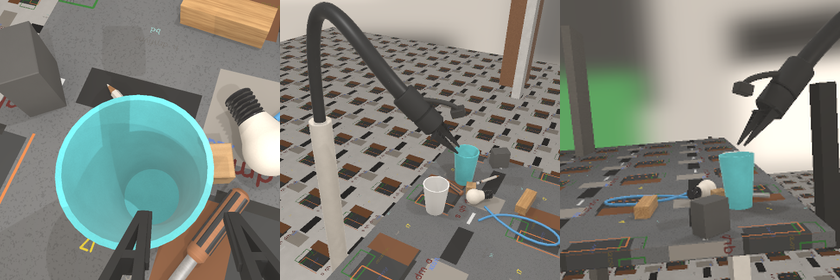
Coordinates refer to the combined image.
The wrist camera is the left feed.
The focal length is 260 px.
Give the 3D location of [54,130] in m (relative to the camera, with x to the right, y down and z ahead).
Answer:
(-0.083, -0.009, 0.265)

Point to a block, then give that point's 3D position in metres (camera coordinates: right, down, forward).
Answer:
(223,162), at (0.066, 0.018, 0.205)

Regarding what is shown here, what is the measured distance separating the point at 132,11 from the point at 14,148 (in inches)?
7.72

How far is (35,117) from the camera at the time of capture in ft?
0.895

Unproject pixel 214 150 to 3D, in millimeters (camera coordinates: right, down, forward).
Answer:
(61, 9, 210)

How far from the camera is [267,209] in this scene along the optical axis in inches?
8.50

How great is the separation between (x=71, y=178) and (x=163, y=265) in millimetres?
122

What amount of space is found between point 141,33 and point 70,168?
0.206 metres

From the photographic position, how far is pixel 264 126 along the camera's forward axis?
20.0 cm

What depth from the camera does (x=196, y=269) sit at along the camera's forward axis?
208 mm

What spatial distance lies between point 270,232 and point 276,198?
0.029m

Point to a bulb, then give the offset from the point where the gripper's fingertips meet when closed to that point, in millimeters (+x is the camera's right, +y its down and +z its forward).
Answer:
[263,136], offset (76, -32, 93)

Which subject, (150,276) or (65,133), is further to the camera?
(65,133)

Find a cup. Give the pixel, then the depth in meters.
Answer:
(134, 170), 0.227 meters

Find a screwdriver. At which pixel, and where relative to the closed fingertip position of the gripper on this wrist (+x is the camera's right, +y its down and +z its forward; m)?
(211, 233), offset (0.036, 0.042, 0.097)

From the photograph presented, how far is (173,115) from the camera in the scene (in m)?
0.140

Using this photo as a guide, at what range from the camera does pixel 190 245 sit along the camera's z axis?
203 millimetres

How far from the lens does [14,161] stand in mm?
259

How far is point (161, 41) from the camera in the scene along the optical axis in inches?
11.27
